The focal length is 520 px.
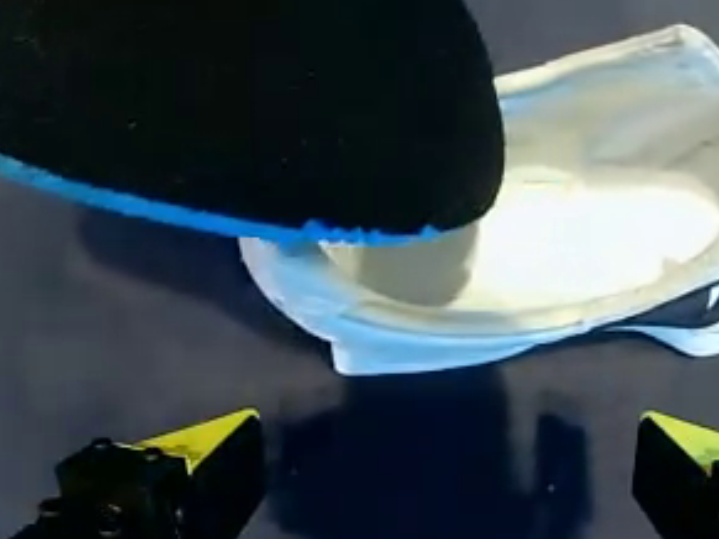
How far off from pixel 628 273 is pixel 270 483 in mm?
177

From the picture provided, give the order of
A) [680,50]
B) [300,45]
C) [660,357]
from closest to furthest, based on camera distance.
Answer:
1. [300,45]
2. [680,50]
3. [660,357]

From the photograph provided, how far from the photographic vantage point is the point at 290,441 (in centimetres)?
21.5

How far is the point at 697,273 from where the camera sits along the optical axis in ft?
0.336

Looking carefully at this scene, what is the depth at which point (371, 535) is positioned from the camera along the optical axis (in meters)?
0.204

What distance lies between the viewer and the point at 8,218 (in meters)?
0.254

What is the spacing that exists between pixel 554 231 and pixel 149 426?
0.200 meters

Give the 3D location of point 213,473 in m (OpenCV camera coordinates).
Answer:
(-0.027, 0.037, 0.087)

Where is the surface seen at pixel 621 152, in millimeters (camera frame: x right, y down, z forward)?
(93, -42, 166)

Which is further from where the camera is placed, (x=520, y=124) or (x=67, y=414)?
(x=67, y=414)

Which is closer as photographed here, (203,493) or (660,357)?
(203,493)

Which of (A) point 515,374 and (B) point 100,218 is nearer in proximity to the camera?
(A) point 515,374

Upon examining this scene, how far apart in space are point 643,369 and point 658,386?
11 millimetres

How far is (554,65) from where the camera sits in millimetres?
125

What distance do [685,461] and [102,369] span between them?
0.242 metres

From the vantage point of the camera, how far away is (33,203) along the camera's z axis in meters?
0.252

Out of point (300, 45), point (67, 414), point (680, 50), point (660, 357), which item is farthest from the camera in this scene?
point (67, 414)

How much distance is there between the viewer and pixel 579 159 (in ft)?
0.575

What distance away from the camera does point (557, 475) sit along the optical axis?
7.76 inches

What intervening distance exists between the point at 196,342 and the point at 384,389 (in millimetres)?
87

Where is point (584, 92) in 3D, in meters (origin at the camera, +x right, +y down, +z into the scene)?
(0.062, -0.050, 0.130)

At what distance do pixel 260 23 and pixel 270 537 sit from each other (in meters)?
0.210

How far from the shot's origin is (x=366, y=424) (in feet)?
0.695
